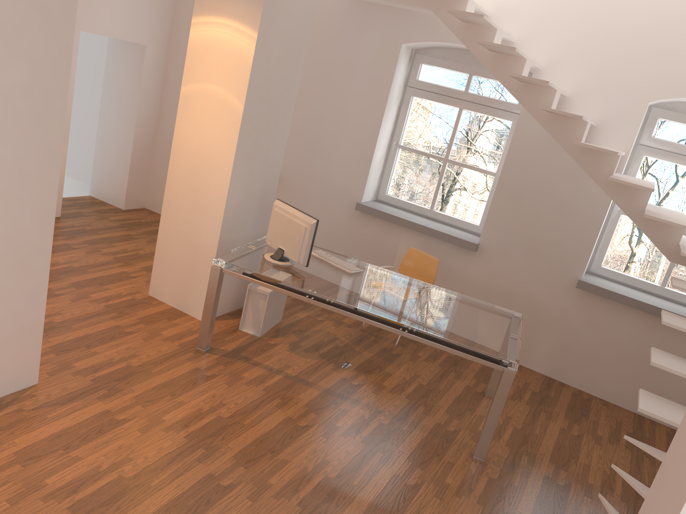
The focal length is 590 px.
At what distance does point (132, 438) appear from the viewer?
338 centimetres

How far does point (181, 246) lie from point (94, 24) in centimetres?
288

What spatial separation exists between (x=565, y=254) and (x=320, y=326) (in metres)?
2.33

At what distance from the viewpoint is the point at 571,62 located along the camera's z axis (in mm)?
5146

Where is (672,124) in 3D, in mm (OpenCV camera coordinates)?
(3702, -1488, 6680)

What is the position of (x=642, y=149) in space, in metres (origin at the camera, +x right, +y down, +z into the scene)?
(2.67, -0.96, 5.29)

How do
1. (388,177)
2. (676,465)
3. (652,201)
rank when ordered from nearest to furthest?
(676,465), (388,177), (652,201)

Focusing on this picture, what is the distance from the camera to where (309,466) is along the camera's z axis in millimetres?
3514

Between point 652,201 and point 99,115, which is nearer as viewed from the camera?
point 652,201

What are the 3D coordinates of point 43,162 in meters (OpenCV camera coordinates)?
(-1.59, -0.50, 3.15)

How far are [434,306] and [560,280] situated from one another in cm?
166

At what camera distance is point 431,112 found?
792 centimetres

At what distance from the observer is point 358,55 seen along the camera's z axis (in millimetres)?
6030

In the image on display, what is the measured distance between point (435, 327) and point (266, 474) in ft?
4.85

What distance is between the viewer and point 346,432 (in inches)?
155

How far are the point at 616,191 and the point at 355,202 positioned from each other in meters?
2.64

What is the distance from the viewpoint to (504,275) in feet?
18.7

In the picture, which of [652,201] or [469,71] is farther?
[652,201]

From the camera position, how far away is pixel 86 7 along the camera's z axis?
6.00 meters

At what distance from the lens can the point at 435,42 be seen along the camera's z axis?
5679 mm

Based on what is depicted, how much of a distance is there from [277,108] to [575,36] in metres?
2.63

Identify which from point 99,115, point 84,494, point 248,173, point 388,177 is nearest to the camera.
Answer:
point 84,494

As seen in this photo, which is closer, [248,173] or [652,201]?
[248,173]
